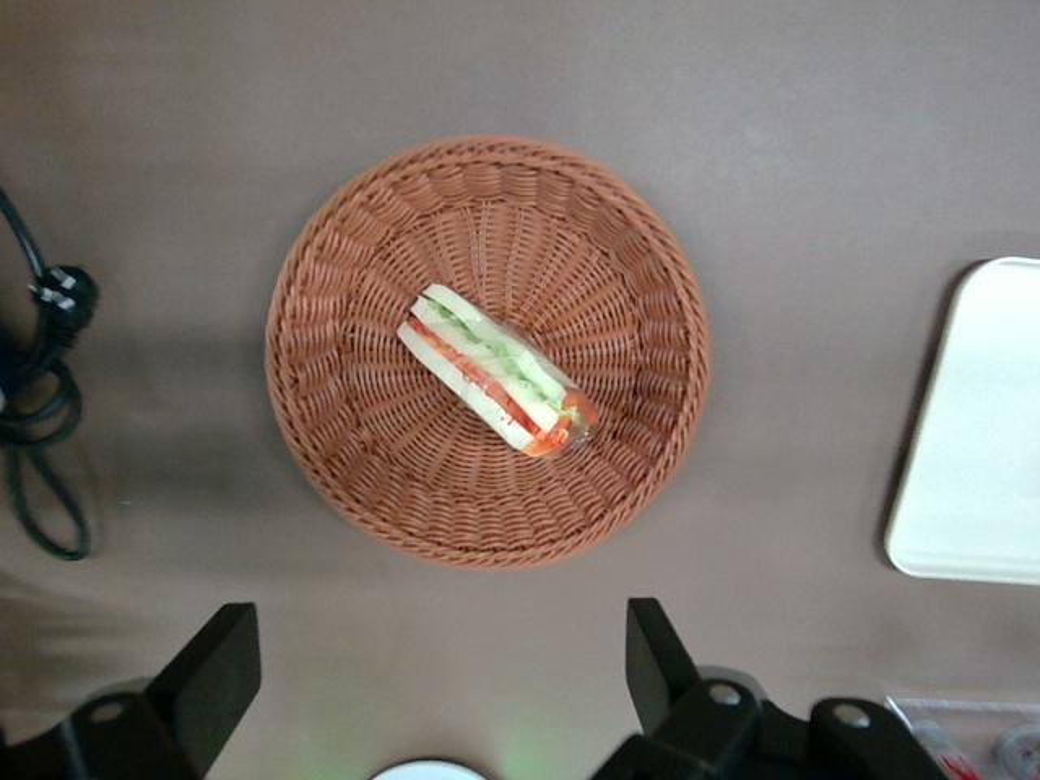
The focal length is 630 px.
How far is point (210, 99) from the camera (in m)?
0.416
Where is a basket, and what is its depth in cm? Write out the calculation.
Location: (350, 439)
Edges: (265, 353), (707, 353)
Apparent size = 707 − 265 = 442 px
Physical size ≈ 29.1 cm
Distance from the camera = focal length × physical size / apparent size = 630 × 29.1 / 442 = 41.5 cm
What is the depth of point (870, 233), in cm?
45.8
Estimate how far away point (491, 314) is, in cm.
44.5
